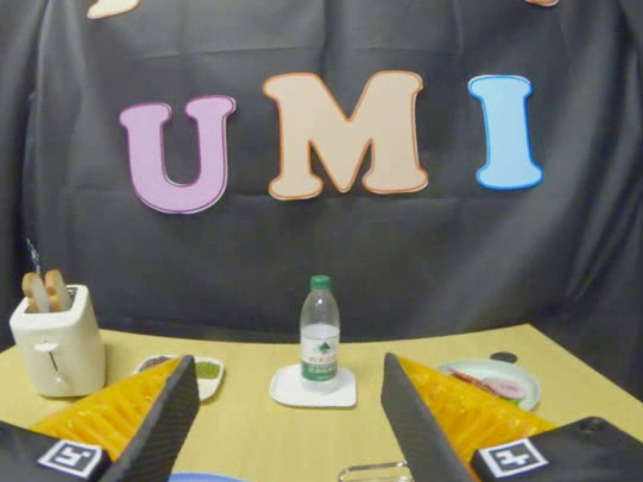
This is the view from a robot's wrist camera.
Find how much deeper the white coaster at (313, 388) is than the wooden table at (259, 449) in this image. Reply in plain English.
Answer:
I'd say 14.2 centimetres.
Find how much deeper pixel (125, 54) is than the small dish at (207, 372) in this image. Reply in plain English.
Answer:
I'd say 15.5 centimetres.
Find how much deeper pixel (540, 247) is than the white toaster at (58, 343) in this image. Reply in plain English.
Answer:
I'd say 29.4 centimetres.
